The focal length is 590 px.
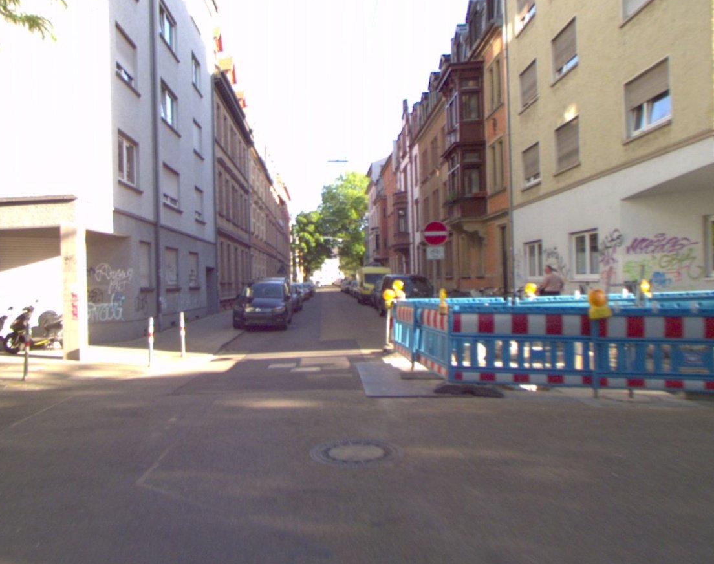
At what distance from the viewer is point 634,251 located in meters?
14.9

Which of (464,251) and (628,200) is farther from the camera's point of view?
(464,251)

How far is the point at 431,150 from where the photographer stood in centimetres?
3985

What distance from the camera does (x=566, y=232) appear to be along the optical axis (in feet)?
60.7

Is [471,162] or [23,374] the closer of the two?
[23,374]

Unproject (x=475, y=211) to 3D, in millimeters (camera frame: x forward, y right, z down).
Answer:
(26510, 4681, -3010)

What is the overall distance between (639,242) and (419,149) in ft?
102

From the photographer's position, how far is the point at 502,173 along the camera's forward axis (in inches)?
977

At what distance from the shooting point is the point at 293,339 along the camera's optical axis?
1975 cm

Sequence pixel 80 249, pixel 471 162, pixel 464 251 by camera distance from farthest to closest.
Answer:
1. pixel 464 251
2. pixel 471 162
3. pixel 80 249

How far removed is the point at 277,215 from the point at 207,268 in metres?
37.6

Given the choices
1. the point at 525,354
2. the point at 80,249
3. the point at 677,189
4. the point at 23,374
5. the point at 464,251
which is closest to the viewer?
the point at 525,354

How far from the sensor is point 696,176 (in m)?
12.3

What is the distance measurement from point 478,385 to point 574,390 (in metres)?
1.47

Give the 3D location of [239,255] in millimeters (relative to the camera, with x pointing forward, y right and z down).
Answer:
(34506, -7337, -1599)

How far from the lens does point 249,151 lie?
40.2 metres

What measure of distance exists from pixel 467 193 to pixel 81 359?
892 inches

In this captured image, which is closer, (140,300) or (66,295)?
(66,295)

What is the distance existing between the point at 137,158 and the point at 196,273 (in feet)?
26.0

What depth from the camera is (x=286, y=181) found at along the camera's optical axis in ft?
250

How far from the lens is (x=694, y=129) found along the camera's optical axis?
40.5 feet

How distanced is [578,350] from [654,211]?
8356mm

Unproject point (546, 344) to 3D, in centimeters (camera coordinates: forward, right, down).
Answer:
(766, 218, 76)
